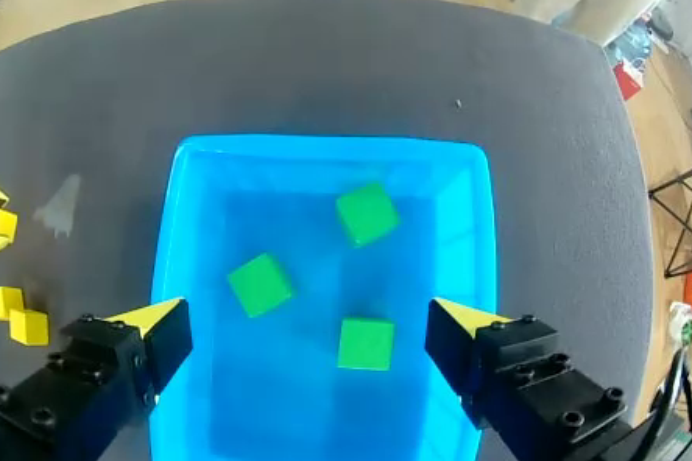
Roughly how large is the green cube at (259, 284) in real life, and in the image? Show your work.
True size ≈ 3.1 cm
Edge pixels: (247, 264), (274, 308)
Apparent size = sqrt((274 - 247)^2 + (308 - 264)^2) = 52 px
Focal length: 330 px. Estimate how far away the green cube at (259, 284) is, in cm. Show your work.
Depth = focal length * true size / apparent size = 330 * 3.1 / 52 = 19.7 cm
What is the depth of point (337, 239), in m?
0.220
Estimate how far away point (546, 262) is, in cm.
20.6
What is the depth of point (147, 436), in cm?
17.9
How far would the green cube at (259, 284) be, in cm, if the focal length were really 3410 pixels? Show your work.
Depth = focal length * true size / apparent size = 3410 * 3.1 / 52 = 203.3 cm
